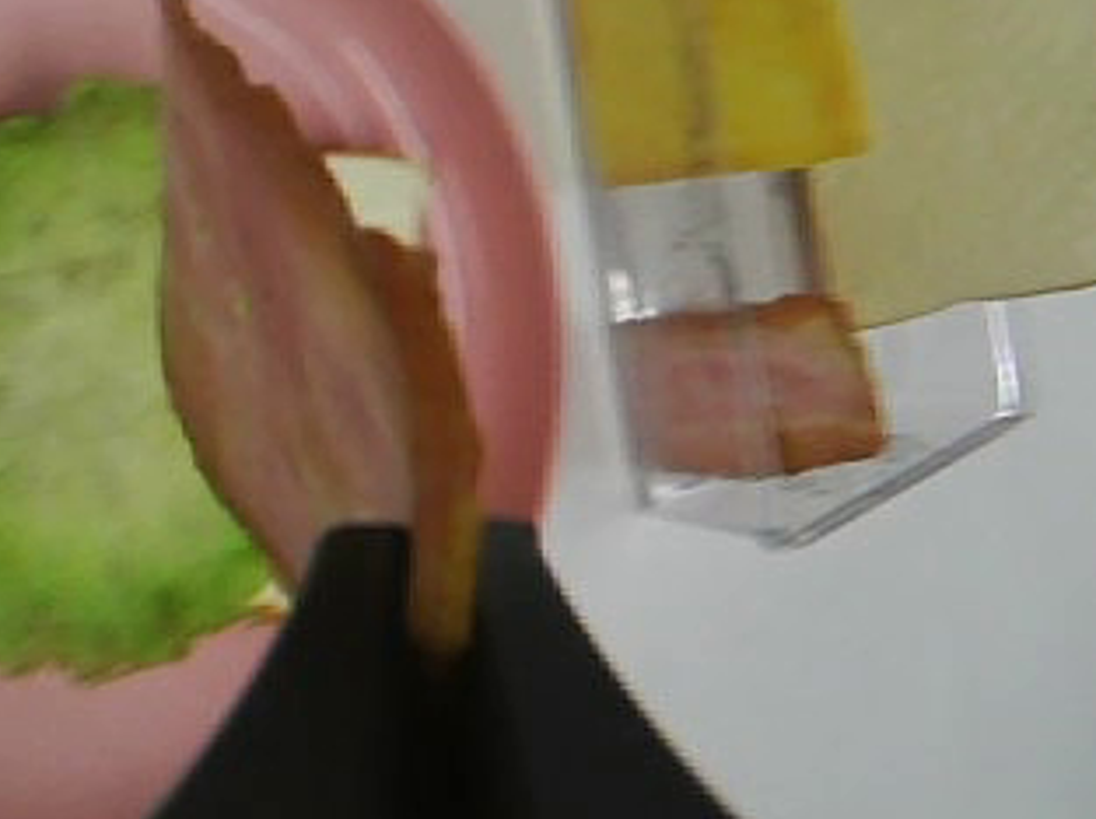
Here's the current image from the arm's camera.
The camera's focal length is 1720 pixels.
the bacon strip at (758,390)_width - 4 cm
